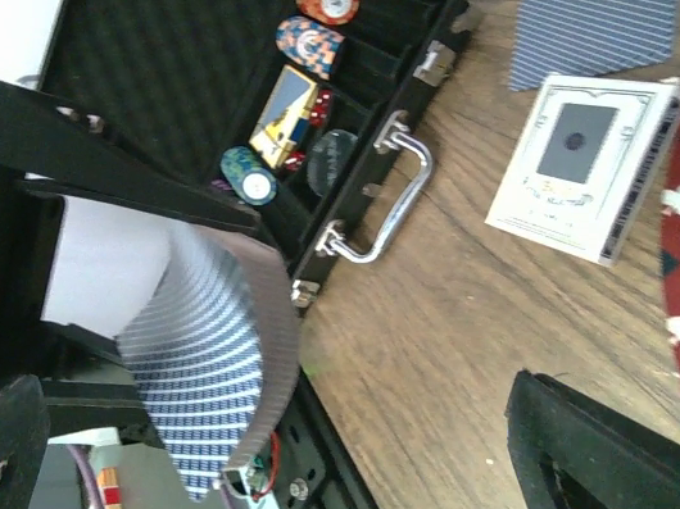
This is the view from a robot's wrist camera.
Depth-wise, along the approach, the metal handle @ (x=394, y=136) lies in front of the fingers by 284 mm.
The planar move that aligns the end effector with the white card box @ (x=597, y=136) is 162 mm right and 5 mm up.
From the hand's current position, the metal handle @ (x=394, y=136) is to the right.
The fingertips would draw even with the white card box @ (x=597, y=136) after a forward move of 175 mm.
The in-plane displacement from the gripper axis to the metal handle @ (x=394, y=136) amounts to 86 mm right and 25 mm down.
